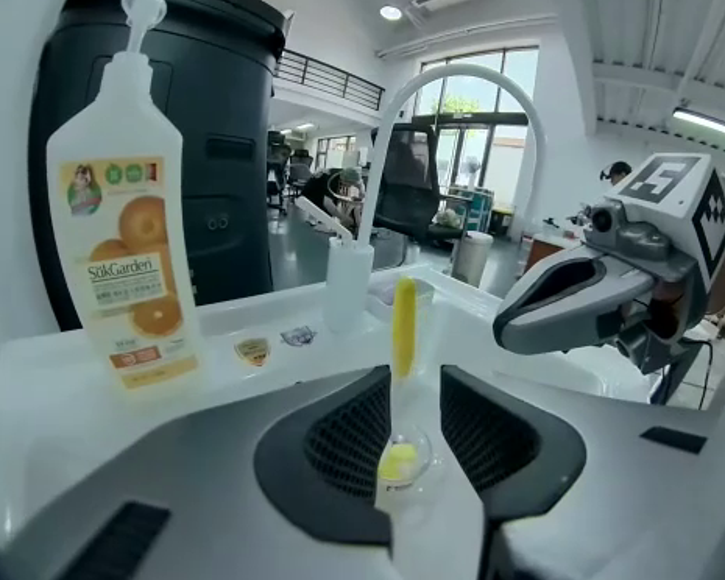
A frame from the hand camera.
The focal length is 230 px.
For this image, determine the depth of the point at (619, 233).

Roughly 0.3 ft.

Less than 0.7 ft between the lens and the point at (198, 276)? (yes/no)

No.

Can you tell me whether the point at (328, 69) or the point at (415, 105) is closer to the camera?

The point at (328, 69).

the depth at the point at (619, 158)?

Roughly 6.7 ft.

